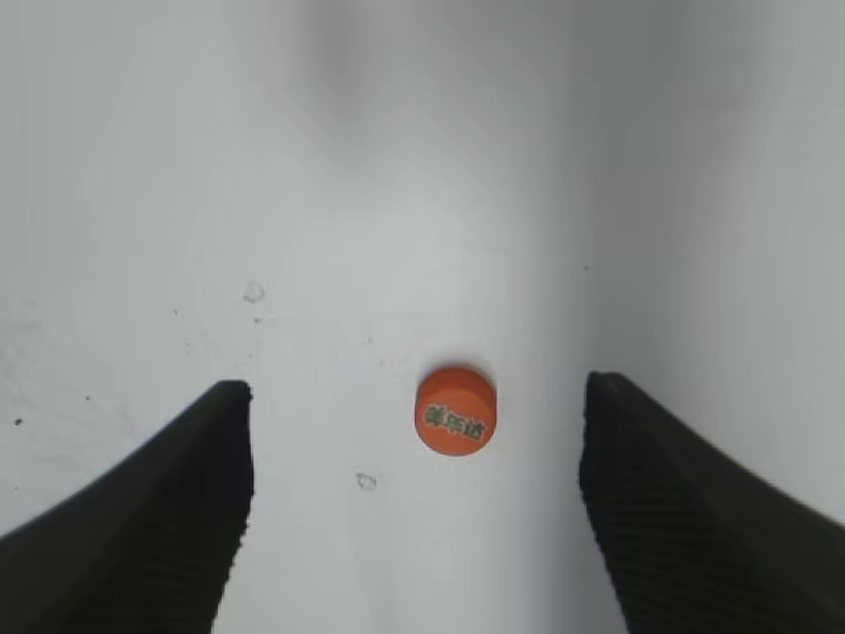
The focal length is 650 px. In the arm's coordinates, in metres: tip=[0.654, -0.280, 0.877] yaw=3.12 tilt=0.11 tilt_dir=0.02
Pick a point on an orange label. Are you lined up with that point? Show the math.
Orange label: at (456, 399)
Spot straight below the gripper: (445, 246)
Offset right in the image ≈ 0.005 m
Offset up in the image ≈ -0.052 m
Image right, in the arm's axes = (cos(yaw), sin(yaw)) = (cos(3.12), sin(3.12)) = (-1.000, 0.022)
Image up, in the arm's axes = (-sin(yaw), cos(yaw)) = (-0.022, -1.000)
Move = offset right × image right + offset up × image up = 0.005 × (-1.000, 0.022) + (-0.052) × (-0.022, -1.000) = (-0.004, 0.052) m
Goal = tip + move = (0.654, -0.280) + (-0.004, 0.052) = (0.650, -0.228) m
Length of the move = √((-0.004)² + 0.052²) = 0.052 m
Lined up (within 0.02 m)? 0.052 ≥ 0.02, so no
